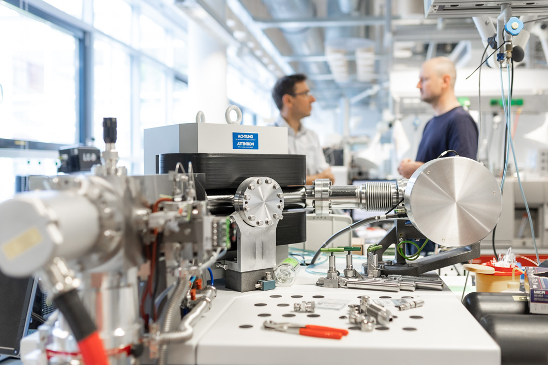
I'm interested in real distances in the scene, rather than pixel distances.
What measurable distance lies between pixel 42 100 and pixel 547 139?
3.73 metres

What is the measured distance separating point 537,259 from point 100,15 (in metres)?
4.16

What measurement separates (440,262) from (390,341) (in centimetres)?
44

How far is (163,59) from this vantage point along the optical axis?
220 inches

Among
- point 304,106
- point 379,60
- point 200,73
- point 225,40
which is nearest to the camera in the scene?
point 304,106

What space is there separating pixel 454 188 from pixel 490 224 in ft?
0.36

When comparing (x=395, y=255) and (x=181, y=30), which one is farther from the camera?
(x=181, y=30)

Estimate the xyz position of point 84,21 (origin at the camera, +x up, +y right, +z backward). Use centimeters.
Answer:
(139, -162, -388)

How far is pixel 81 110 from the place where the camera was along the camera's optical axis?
3.96 m

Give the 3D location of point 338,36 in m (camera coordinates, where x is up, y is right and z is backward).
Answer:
(1.89, 0.83, -5.85)

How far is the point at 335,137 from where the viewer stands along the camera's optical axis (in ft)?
21.9

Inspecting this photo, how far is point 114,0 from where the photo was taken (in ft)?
14.7

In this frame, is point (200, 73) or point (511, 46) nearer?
point (511, 46)

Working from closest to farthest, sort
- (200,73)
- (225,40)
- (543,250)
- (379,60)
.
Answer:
(543,250)
(225,40)
(200,73)
(379,60)

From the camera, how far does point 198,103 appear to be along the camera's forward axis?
4492 mm

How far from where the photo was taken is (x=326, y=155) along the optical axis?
5.00 m

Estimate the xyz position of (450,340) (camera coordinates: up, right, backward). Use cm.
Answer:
(-25, 28, -71)

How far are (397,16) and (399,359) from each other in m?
4.74

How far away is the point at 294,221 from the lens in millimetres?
1161

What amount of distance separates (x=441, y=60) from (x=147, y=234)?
2.04 m

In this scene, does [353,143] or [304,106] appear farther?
[353,143]

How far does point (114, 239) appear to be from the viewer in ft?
2.01

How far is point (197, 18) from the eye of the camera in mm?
3211
